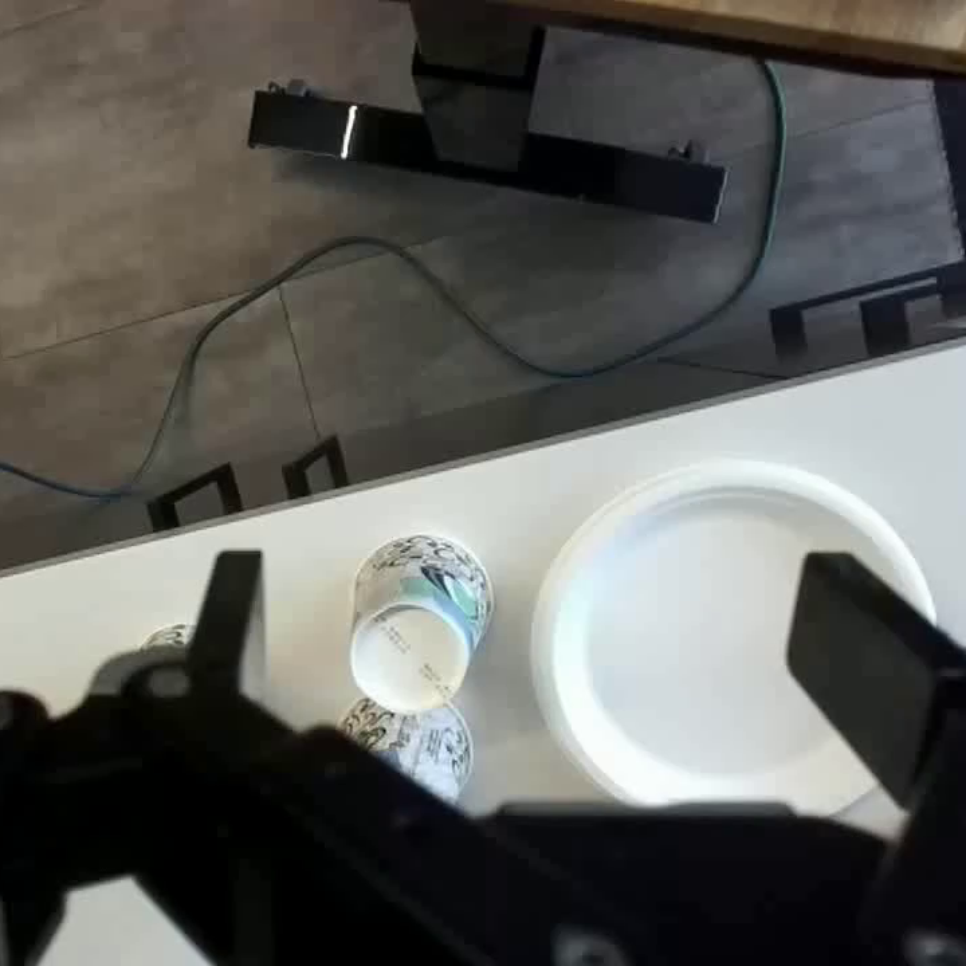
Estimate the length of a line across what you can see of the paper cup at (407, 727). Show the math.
Real size ≈ 7.9 cm
Edges: (365, 699), (471, 769)
Apparent size = √((471 - 365)² + (769 - 699)²) = 127 px
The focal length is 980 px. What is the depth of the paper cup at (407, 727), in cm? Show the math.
Depth = focal length × real size / apparent size = 980 × 7.9 / 127 = 61.0 cm
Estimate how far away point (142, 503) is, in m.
1.547
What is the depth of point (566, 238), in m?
1.374
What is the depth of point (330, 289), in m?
1.448
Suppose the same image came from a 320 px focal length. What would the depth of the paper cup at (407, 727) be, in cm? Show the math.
Depth = focal length × real size / apparent size = 320 × 7.9 / 127 = 19.9 cm
